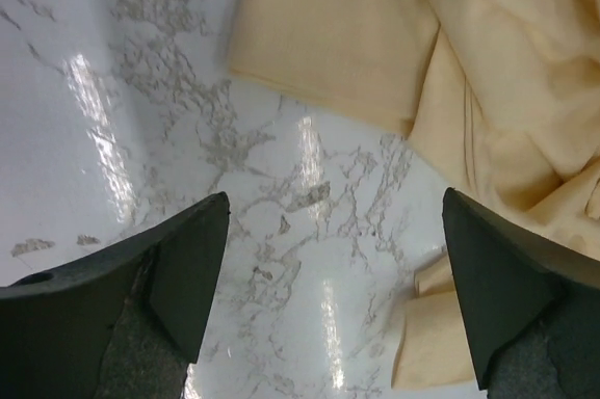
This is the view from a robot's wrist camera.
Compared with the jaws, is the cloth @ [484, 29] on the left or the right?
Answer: To center on the cloth @ [484, 29], the arm must translate right.
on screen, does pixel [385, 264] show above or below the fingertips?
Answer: Pixel [385, 264] appears below the fingertips in the shot.
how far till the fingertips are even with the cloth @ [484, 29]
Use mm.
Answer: The remaining forward travel before the fingers are even with the cloth @ [484, 29] is 84 mm.
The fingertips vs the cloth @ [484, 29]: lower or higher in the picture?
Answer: The fingertips are lower in the picture.
